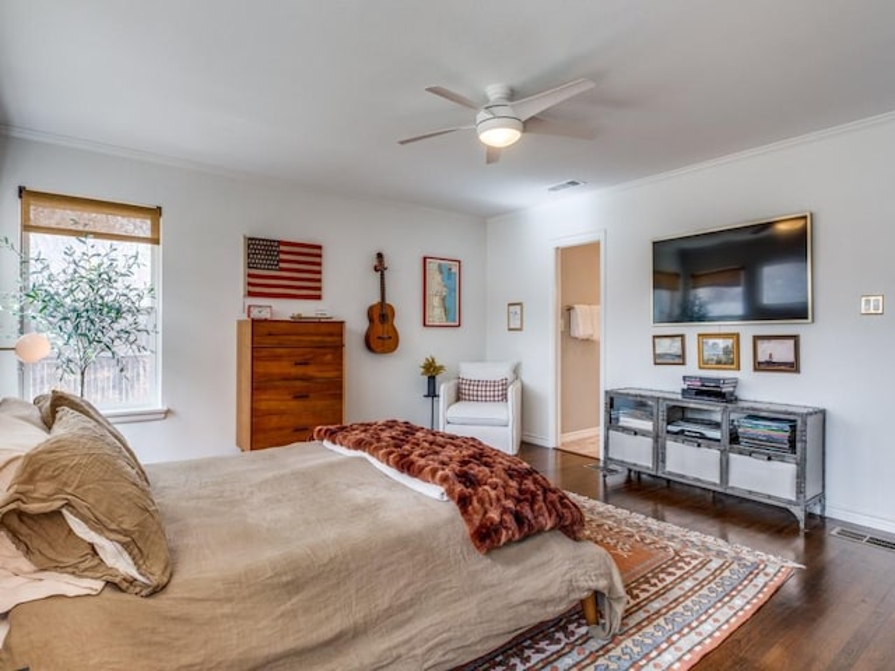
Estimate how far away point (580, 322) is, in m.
5.627
